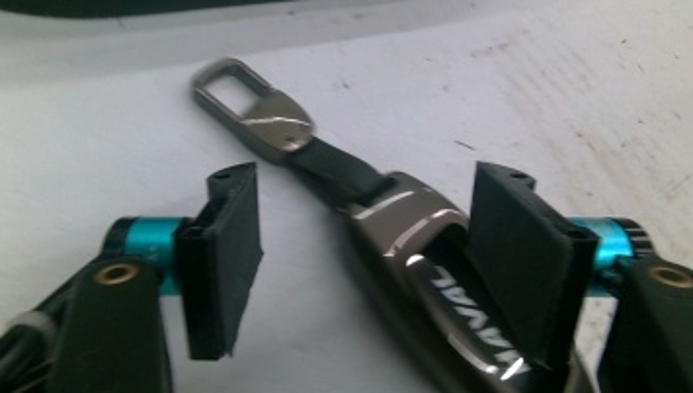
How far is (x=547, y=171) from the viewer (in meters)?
0.180

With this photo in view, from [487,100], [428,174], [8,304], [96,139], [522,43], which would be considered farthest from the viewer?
[522,43]

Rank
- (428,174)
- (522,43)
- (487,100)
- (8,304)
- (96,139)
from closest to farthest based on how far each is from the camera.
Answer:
(8,304)
(96,139)
(428,174)
(487,100)
(522,43)

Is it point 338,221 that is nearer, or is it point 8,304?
point 8,304

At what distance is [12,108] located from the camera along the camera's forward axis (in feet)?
0.386

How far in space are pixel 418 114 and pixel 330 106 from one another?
0.121ft

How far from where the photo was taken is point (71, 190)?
0.372 feet

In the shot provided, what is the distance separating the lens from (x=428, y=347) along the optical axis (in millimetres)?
116

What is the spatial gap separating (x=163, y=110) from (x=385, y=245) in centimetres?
8.2

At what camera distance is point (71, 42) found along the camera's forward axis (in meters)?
0.133

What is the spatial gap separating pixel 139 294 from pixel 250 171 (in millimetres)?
39

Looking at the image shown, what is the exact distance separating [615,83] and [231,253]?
0.762 feet

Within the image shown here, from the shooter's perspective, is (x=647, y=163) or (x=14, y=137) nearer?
(x=14, y=137)

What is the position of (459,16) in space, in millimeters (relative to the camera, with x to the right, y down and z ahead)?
(55, -88, 209)

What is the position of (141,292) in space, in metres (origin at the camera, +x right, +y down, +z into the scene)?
(-0.030, 0.014, 0.061)

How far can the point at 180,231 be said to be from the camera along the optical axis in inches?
2.85

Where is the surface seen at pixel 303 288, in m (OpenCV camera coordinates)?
(-0.013, 0.027, 0.123)

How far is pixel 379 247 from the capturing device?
12.3 centimetres

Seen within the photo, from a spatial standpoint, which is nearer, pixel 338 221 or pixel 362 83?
pixel 338 221

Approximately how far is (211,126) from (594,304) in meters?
0.144

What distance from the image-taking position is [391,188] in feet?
0.442

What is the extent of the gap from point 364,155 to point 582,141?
11.1 centimetres

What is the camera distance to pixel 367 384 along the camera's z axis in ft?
0.384
